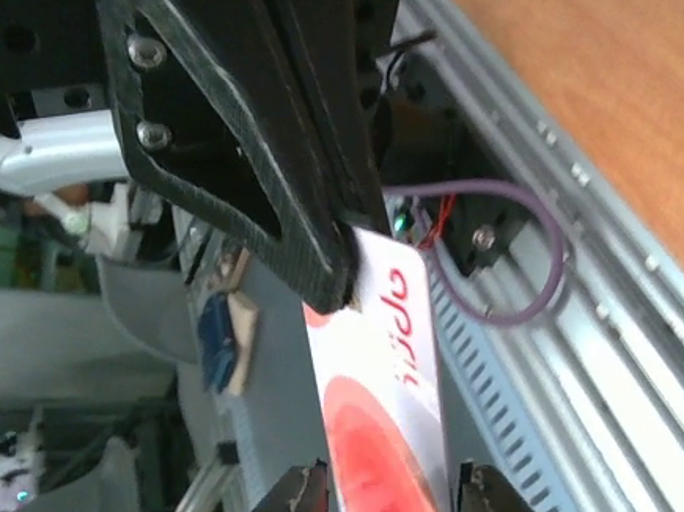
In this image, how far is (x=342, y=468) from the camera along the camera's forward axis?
0.454 ft

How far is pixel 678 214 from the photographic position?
0.291 m

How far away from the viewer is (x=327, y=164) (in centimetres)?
10.7

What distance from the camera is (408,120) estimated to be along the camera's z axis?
0.410 metres

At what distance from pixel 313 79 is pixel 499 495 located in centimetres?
7.4

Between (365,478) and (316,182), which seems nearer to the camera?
(316,182)

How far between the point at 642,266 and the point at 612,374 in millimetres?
59

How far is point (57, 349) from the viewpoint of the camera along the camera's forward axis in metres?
2.923

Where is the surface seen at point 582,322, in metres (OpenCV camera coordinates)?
(0.134, 0.037, 0.335)

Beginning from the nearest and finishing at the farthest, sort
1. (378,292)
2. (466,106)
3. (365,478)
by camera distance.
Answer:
(378,292)
(365,478)
(466,106)

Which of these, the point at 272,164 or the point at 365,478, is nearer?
the point at 272,164

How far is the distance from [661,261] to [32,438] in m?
3.232

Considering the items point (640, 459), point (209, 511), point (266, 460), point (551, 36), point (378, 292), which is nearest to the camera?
point (378, 292)

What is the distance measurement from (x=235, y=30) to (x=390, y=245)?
46 mm

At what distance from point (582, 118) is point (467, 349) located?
0.163m

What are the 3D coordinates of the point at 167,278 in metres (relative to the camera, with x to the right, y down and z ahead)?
(-0.293, 0.039, 1.070)

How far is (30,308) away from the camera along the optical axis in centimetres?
276.0

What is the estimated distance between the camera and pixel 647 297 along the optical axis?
305mm

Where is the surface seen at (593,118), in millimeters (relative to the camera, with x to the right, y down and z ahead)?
(143, -78, 342)

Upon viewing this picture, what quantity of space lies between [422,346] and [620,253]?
0.270m

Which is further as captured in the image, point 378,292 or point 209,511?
point 209,511

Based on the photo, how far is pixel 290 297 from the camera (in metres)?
0.659

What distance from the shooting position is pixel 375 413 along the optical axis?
4.45 inches
